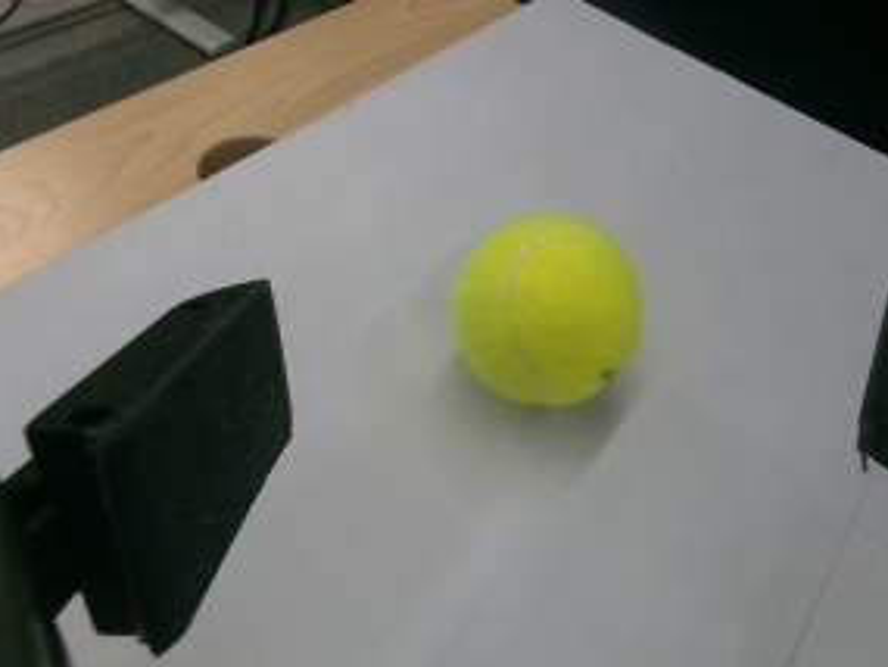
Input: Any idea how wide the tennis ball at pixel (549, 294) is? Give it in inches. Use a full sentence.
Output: The breadth of the tennis ball at pixel (549, 294) is about 2.4 inches.
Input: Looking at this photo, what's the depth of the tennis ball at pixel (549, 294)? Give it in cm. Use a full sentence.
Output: The tennis ball at pixel (549, 294) is at a depth of 20.9 centimetres.
